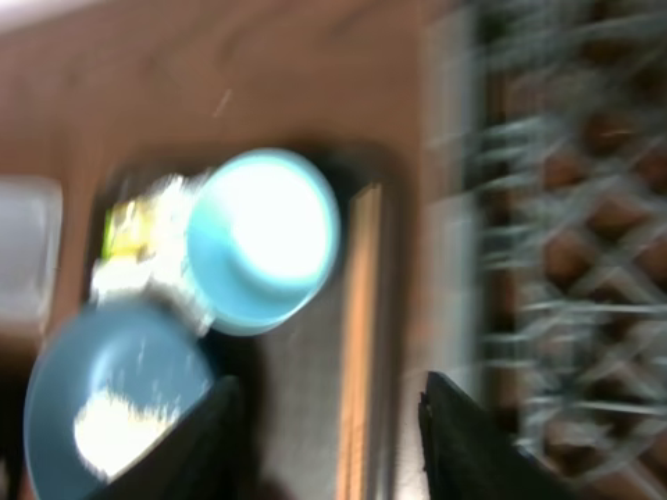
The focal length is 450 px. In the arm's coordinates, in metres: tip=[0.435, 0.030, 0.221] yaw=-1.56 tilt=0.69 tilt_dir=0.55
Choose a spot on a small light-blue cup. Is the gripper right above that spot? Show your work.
Small light-blue cup: pixel (264, 220)
Where the gripper would land: (455, 347)
Offset right in the image ≈ -0.141 m
Offset up in the image ≈ 0.095 m
Image right, in the arm's axes = (cos(yaw), sin(yaw)) = (cos(-1.56), sin(-1.56)) = (0.011, -1.000)
Image up, in the arm's axes = (-sin(yaw), cos(yaw)) = (1.000, 0.011)
Move = offset right × image right + offset up × image up = -0.141 × (0.011, -1.000) + 0.095 × (1.000, 0.011) = (0.093, 0.142) m
Goal = tip + move = (0.435, 0.030) + (0.093, 0.142) = (0.528, 0.172) m
Length of the move = √(0.093² + 0.142²) = 0.170 m
Lined up (within 0.02 m)? 0.170 ≥ 0.02, so no
